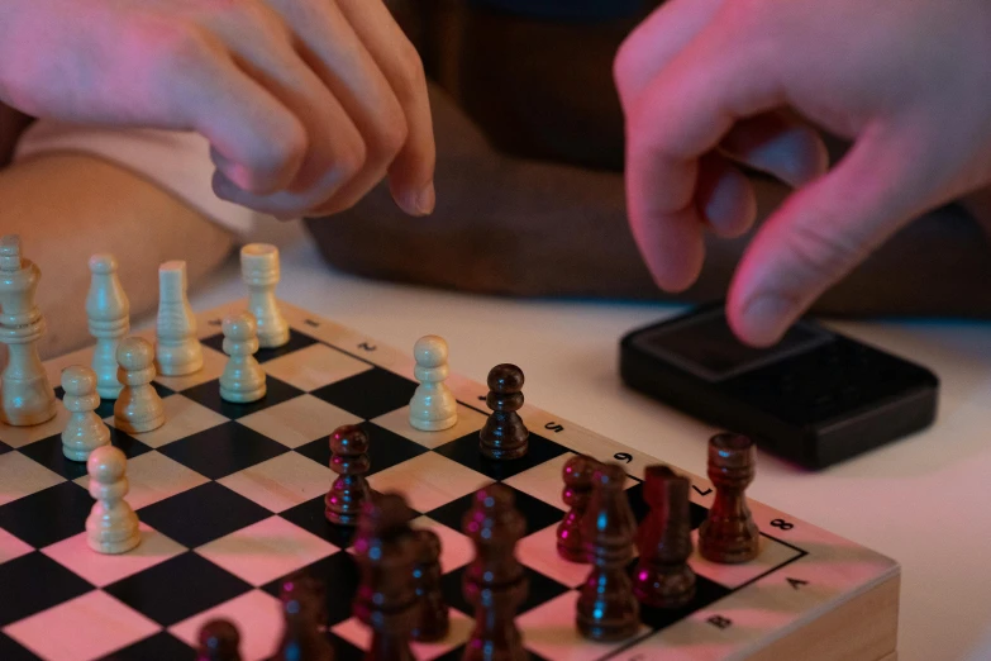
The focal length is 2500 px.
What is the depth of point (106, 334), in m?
1.076
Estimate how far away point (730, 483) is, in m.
0.932
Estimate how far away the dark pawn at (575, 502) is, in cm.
93.8
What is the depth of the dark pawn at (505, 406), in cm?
101.1
